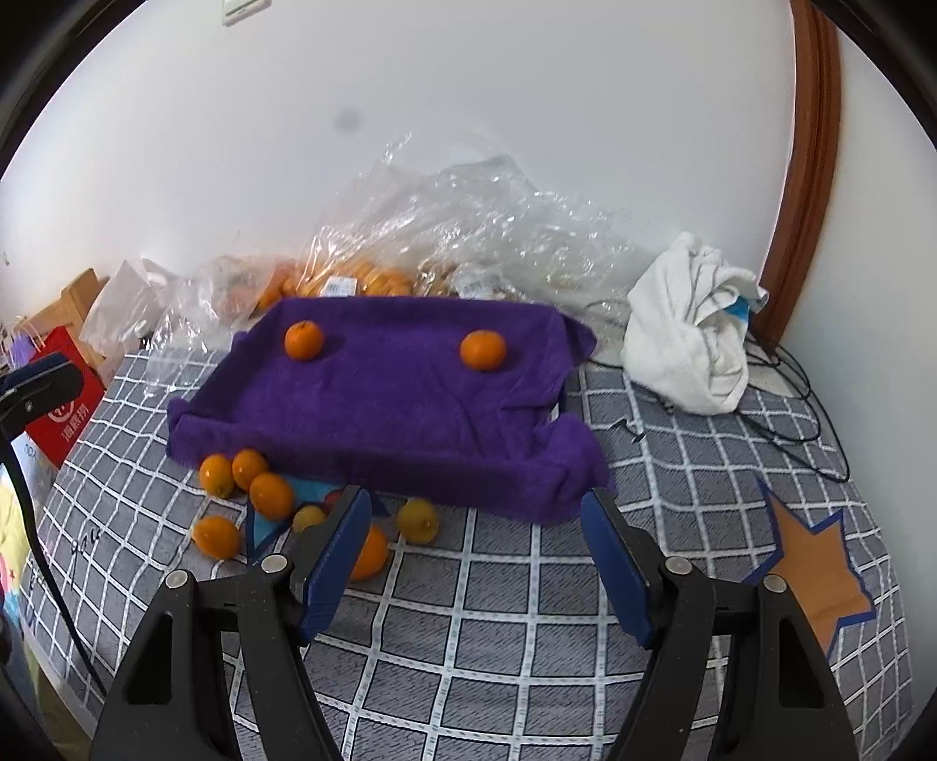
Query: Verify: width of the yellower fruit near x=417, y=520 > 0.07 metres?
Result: nope
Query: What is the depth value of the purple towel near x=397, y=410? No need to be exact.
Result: 30 centimetres
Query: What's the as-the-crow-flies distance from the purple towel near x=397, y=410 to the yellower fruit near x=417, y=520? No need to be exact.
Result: 11 centimetres
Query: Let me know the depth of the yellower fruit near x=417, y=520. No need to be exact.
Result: 21 centimetres
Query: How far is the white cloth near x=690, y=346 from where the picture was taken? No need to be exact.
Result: 26 centimetres
